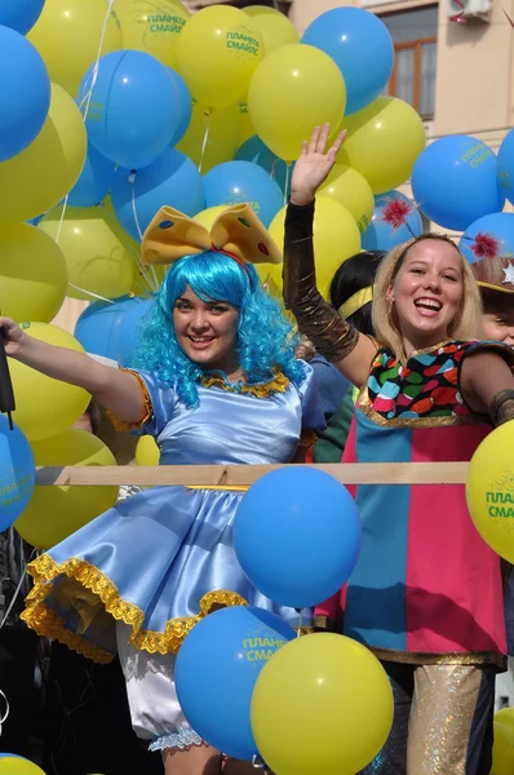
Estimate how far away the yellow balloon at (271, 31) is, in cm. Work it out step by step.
Endpoints: (246, 7), (267, 54)
Actual span: about 22.0 cm
Span in pixels = sqrt((267 - 246)^2 + (54 - 7)^2) = 51 px
Focal length: about 1290 px
Depth = focal length * actual span / span in pixels = 1290 * 22.0 / 51 = 556.5 cm
